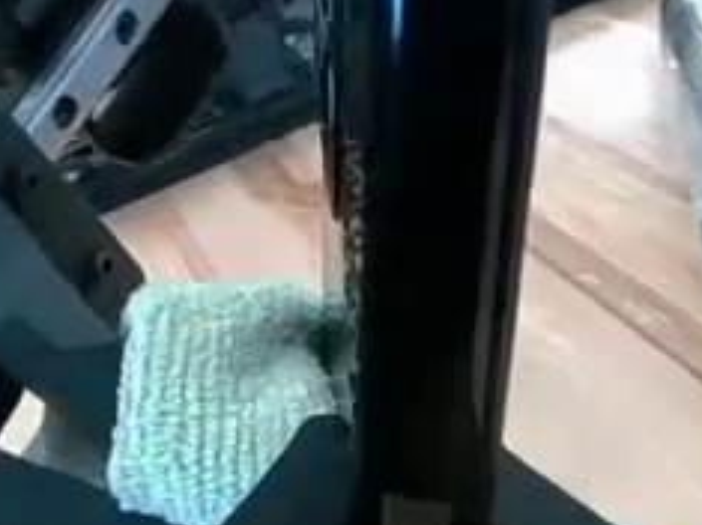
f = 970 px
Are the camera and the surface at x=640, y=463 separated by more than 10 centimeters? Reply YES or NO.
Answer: YES
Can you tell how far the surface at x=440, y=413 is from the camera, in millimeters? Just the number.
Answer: 71
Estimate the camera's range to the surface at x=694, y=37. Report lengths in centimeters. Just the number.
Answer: 36.8
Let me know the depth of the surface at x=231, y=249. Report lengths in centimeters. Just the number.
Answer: 46.1
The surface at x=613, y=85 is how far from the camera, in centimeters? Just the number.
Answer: 50.5
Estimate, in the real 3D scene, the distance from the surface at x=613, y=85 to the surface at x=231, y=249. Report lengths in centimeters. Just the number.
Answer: 21.6
